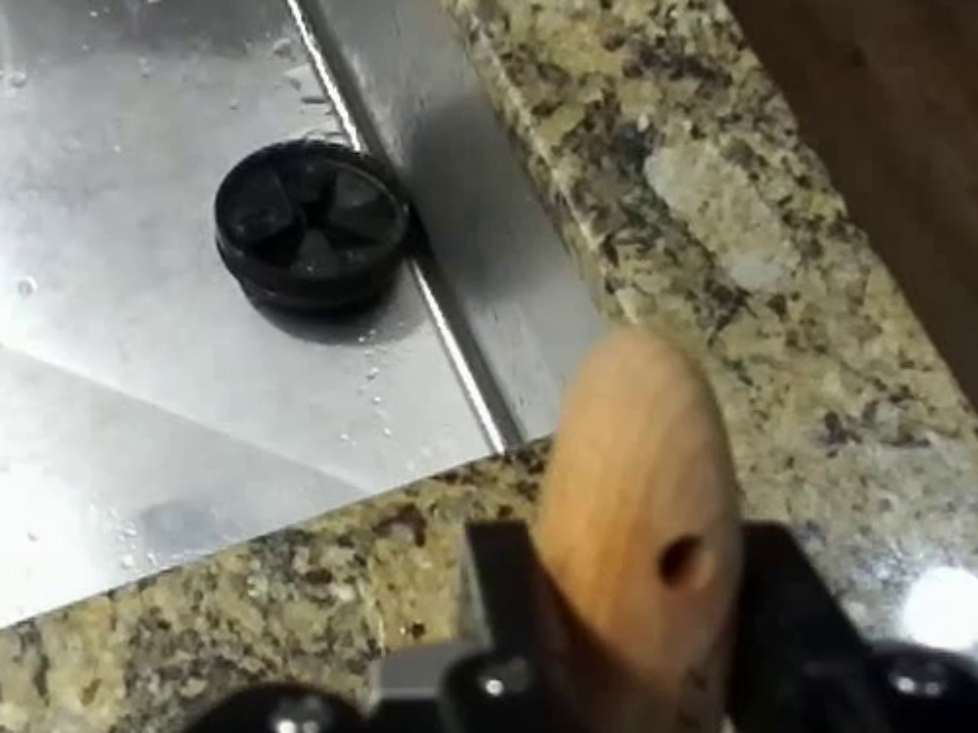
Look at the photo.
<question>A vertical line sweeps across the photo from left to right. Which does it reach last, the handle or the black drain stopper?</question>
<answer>the handle</answer>
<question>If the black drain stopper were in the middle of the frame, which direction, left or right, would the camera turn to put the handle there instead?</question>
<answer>right</answer>
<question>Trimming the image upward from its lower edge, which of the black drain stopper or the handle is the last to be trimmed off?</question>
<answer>the black drain stopper</answer>
